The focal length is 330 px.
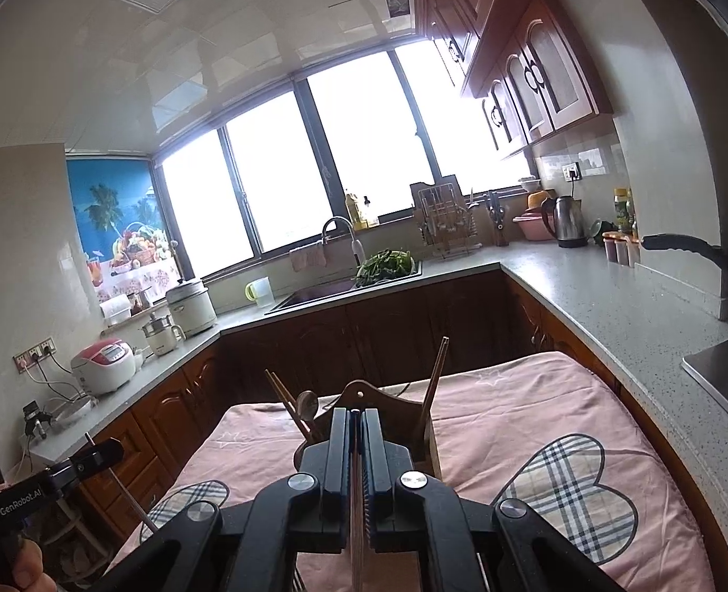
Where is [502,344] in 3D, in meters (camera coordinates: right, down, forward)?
(0.614, 0.204, 1.343)

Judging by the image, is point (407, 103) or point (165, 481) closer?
point (165, 481)

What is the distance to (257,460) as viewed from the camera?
51.4cm

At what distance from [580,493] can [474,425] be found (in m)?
0.217

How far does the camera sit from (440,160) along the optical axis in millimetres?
1897

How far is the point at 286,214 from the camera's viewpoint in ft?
7.072

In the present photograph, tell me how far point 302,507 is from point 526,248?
154.2 centimetres

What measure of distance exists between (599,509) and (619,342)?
0.325 m

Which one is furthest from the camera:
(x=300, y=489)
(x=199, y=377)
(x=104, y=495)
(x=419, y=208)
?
(x=419, y=208)

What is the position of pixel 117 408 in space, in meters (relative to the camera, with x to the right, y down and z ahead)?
(-0.892, 0.378, 0.871)

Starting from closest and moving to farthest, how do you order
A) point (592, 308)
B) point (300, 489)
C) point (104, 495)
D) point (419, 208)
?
point (300, 489)
point (592, 308)
point (104, 495)
point (419, 208)

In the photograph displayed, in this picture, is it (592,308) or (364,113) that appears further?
(364,113)

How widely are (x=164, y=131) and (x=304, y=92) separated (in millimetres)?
1087

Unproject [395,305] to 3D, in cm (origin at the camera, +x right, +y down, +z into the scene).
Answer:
(13.7, 3.9, 139.8)

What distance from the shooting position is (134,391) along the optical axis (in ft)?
3.231

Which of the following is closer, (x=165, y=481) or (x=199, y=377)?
(x=165, y=481)

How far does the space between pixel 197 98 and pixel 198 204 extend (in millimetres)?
853

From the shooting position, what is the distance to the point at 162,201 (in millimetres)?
2183

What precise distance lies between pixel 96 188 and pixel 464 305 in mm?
2328

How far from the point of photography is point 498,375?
57.7 centimetres

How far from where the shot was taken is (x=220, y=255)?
2304 millimetres

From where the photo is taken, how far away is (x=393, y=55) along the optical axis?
1735 mm

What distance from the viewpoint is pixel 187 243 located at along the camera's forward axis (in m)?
2.319
